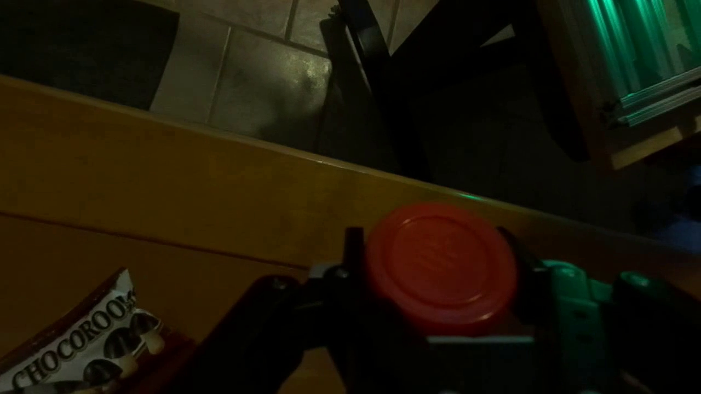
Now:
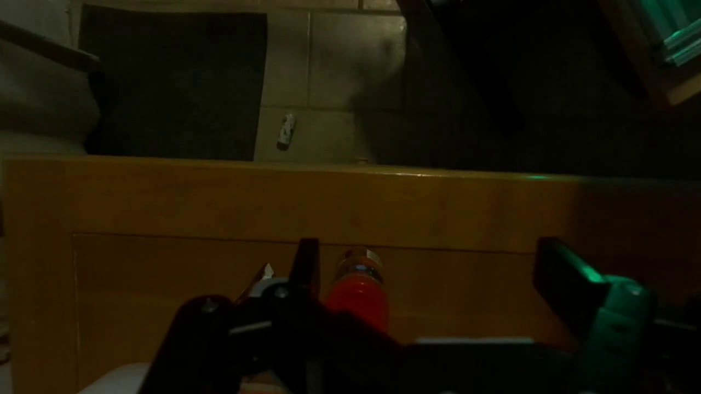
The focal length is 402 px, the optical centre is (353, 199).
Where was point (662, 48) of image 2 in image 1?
[617, 107]
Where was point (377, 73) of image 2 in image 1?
[293, 108]
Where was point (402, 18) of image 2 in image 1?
[328, 61]
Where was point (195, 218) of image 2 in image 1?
out of view
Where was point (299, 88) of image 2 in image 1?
[201, 103]
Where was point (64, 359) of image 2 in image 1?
out of view
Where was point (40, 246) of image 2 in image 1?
out of view
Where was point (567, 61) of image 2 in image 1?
[473, 140]
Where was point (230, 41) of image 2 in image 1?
[126, 30]
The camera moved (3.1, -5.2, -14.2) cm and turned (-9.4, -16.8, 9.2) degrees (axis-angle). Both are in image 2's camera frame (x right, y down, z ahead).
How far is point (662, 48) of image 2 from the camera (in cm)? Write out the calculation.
Match in image 1: (617, 107)
Lens distortion: small
Corrected for the turn = (617, 107) rotated by (9.4, 16.8, -9.2) degrees = (832, -78)
Parallax in x = 832 - 662 = 170 px
Pixels from centre = 832 - 353 = 479 px
Depth = (focal length · move right - pixels from centre · move ahead) / parallax = (402 · 3.1 - 479 · (-14.2)) / 170 = (1246.2 - (-6801.8)) / 170 = 8048 / 170 = 47.3 cm
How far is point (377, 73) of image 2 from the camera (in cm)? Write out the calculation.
Match in image 1: (293, 108)
Lens distortion: small
Corrected for the turn = (293, 108) rotated by (9.4, 16.8, -9.2) degrees = (391, 38)
Parallax in y = 38 - 73 = -35 px
Pixels from centre = 38 - 199 = -161 px
Depth = (focal length · move down - pixels from centre · move ahead) / parallax = (402 · (-5.2) - (-161) · (-14.2)) / (-35) = (-2090.4 - 2286.2) / (-35) = -4376.6 / (-35) = 125.0 cm
